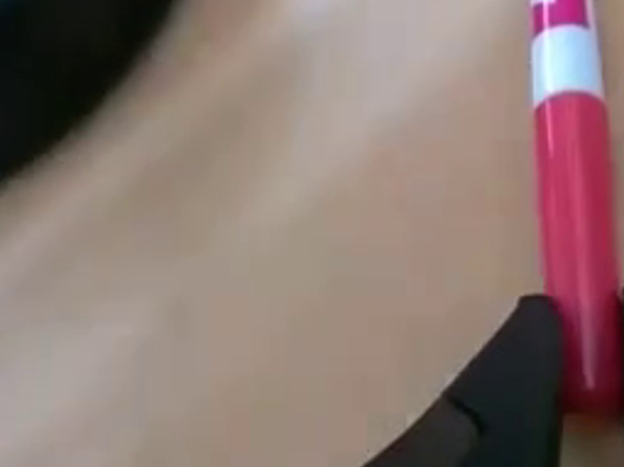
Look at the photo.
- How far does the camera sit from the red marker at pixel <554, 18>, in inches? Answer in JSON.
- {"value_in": 3.9}
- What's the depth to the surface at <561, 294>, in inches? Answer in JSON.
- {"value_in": 3.4}
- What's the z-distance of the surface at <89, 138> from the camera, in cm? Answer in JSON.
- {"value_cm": 15.2}
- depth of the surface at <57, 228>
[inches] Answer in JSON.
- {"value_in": 5.7}
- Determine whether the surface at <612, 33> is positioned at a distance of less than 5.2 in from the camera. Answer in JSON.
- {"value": true}
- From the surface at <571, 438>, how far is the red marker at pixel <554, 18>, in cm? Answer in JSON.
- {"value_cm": 5.3}
